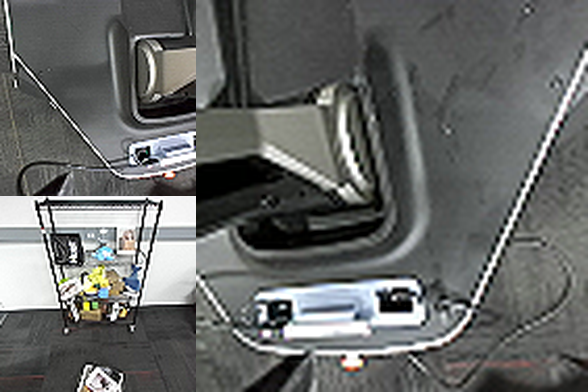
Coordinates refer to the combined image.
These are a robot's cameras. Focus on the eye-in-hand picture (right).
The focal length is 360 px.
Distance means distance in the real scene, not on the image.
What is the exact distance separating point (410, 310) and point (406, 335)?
3.3 cm

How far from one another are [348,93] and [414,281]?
0.711ft

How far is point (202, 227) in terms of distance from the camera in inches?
10.50

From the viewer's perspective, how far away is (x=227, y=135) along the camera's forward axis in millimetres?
275

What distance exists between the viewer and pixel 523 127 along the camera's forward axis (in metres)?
0.367

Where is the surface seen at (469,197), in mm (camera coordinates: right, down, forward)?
(82, 2, 391)

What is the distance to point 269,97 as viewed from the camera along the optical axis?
18.73 inches

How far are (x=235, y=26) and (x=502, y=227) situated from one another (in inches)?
16.93

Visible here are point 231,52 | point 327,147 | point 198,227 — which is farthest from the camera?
point 231,52

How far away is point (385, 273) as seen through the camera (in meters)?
0.423

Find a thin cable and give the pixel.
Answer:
(552, 314)

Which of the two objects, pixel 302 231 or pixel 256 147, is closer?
pixel 256 147

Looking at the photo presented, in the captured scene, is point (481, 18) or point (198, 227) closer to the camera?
point (198, 227)

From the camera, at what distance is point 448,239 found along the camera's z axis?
402 millimetres

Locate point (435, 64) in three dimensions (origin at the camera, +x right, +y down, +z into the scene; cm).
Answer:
(4.6, -13.9, 38.7)

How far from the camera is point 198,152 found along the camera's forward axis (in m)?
0.254

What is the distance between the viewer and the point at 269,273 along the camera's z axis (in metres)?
0.467

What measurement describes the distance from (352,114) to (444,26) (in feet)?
0.446
